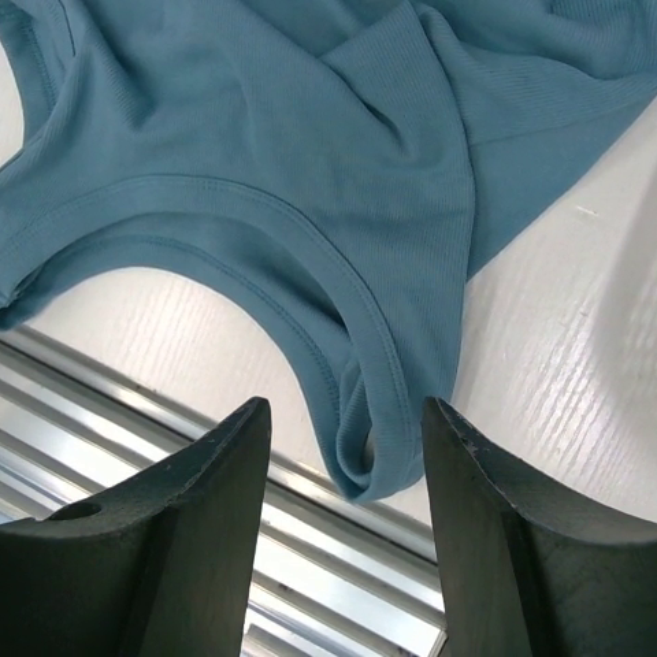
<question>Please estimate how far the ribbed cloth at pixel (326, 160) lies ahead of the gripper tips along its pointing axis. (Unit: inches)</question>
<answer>Roughly 5.5 inches.</answer>
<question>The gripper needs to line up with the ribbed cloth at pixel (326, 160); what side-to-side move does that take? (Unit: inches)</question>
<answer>It comes to 0.4 inches to the left.</answer>
